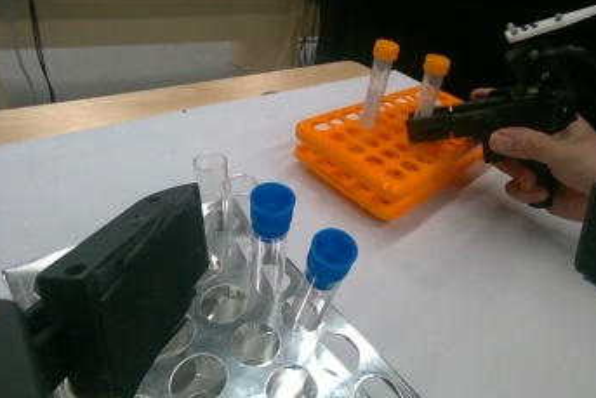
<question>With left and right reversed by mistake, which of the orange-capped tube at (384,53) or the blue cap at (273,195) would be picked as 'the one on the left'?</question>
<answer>the orange-capped tube</answer>
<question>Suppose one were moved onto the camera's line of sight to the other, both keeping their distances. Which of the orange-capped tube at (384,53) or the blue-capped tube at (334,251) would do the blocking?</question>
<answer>the blue-capped tube</answer>
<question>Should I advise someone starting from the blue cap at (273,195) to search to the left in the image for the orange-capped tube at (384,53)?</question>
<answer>no</answer>
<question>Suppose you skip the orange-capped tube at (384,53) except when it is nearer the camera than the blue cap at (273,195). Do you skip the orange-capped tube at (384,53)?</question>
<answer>yes</answer>
